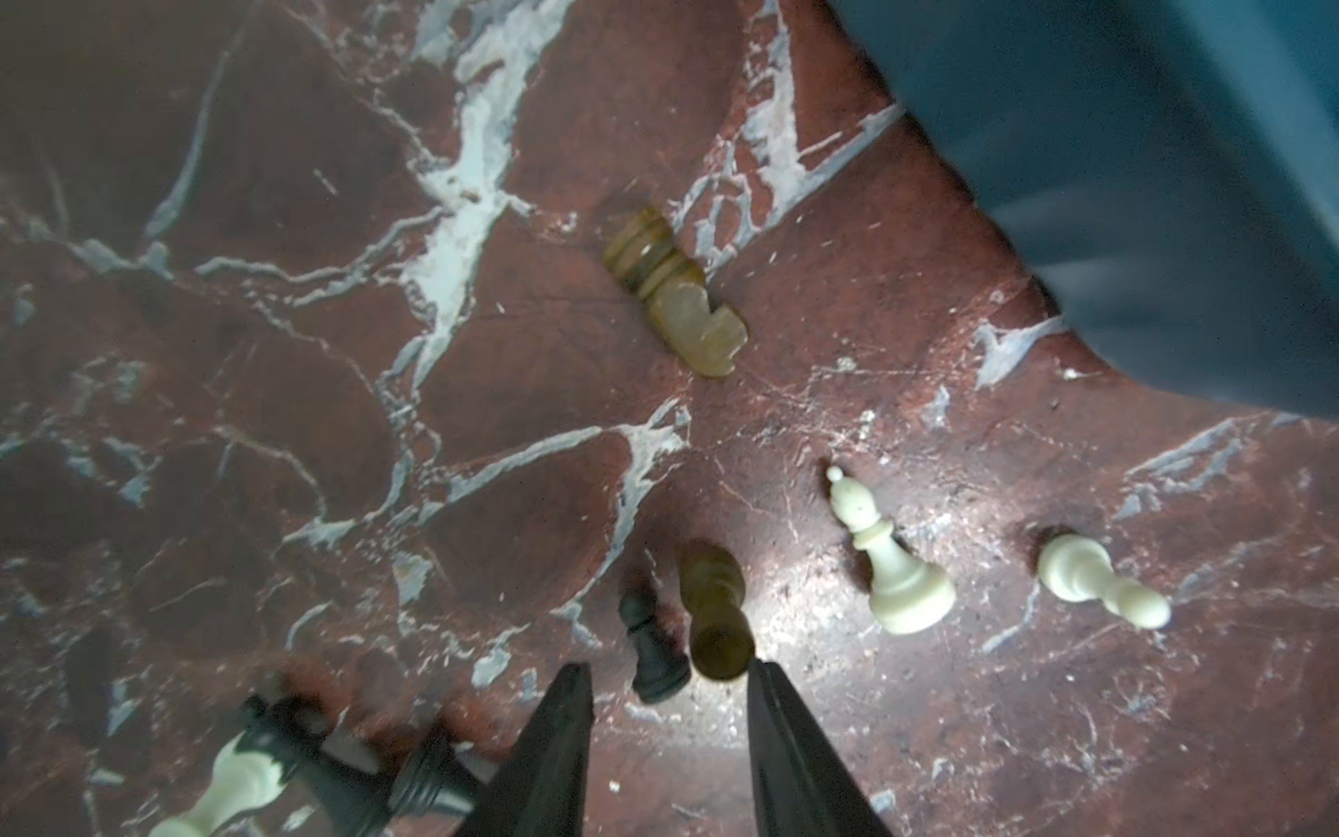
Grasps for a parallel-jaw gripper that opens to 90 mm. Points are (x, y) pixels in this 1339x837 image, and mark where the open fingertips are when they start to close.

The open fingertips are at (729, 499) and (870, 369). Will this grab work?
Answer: No

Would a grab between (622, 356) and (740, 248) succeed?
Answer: Yes

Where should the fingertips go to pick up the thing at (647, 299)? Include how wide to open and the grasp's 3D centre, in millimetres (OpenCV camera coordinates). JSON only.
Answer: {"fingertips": [[620, 359], [741, 246]], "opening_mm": 38, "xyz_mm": [3, -25, 113]}

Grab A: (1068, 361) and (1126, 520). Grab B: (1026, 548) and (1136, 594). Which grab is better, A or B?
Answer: B

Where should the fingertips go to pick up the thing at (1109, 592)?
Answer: [[986, 554], [1172, 591]]

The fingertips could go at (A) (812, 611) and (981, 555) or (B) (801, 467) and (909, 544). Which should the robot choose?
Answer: A

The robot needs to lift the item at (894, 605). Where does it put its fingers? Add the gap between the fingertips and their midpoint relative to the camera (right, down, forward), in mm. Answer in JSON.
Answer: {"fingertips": [[833, 585], [952, 553]], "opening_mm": 31, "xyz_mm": [57, 37, 119]}

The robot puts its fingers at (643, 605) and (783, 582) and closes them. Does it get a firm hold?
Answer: Yes

